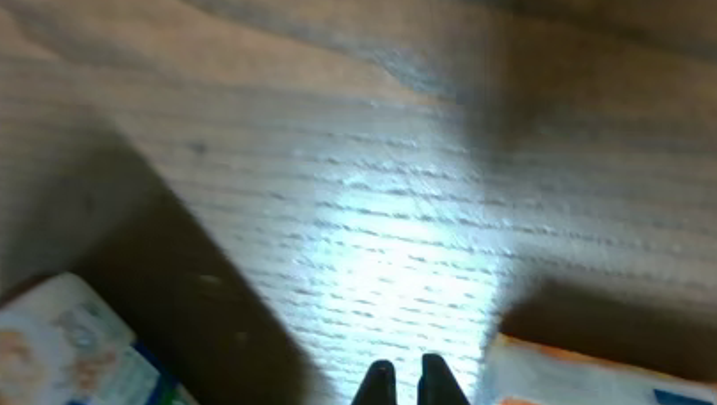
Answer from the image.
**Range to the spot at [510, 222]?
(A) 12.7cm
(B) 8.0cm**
A

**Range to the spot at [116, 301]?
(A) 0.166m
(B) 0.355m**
A

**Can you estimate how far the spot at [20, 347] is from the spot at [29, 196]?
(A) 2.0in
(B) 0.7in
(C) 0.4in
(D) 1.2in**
A

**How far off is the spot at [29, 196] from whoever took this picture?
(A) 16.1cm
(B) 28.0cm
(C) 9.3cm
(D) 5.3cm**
A

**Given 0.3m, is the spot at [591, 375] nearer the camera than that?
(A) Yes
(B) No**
A

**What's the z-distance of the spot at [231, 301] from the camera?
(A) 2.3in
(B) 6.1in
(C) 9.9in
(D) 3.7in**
B

